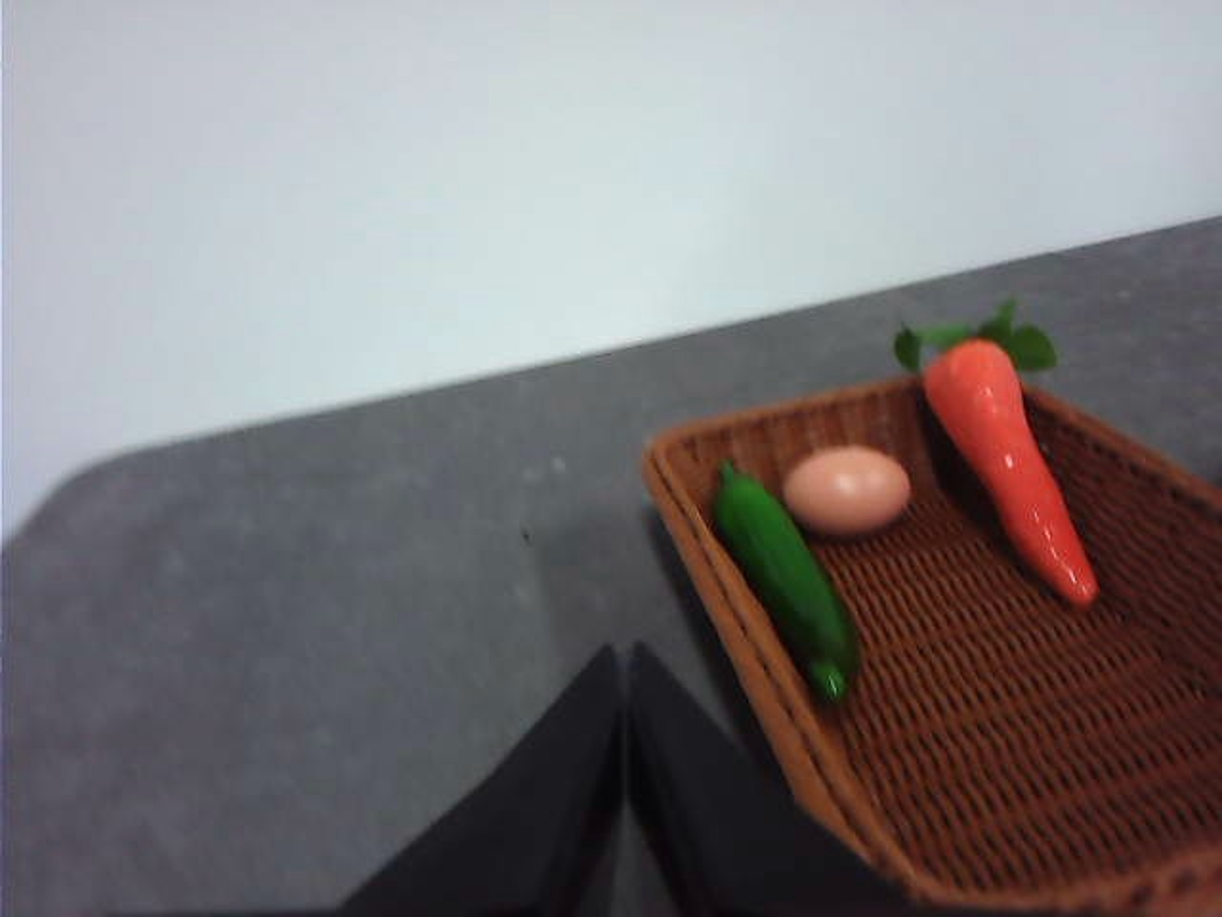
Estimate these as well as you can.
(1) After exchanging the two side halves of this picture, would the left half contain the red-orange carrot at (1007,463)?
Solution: yes
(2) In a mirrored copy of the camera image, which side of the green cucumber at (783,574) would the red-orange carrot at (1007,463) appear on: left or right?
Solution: left
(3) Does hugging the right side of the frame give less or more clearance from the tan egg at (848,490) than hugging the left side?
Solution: less
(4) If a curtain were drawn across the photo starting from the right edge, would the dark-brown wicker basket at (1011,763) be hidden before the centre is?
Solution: yes
